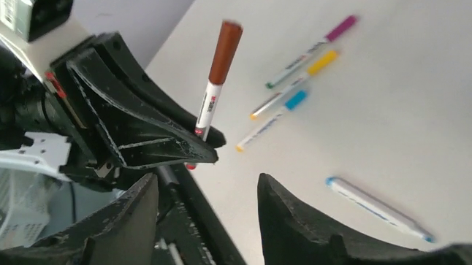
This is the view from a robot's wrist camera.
Do we move right or left to line up with the magenta-capped pen @ [349, 22]? Answer in a sentence. -> To bring the tool in line with the magenta-capped pen @ [349, 22], nudge it right.
Camera distance of the magenta-capped pen @ [349, 22]? Roughly is fine. Answer in a sentence. -> The range from the camera to the magenta-capped pen @ [349, 22] is 399 millimetres.
Looking down the gripper's axis, how far ahead of the tips is the white pen @ [375, 206]? Roughly is fine. Answer in a sentence. -> The axial distance from the jaws to the white pen @ [375, 206] is 68 millimetres.
From where this photo was taken, how far away is the yellow-ended pen @ [330, 55]? Roughly is fine. Answer in a sentence. -> The yellow-ended pen @ [330, 55] has a depth from the camera of 403 millimetres.
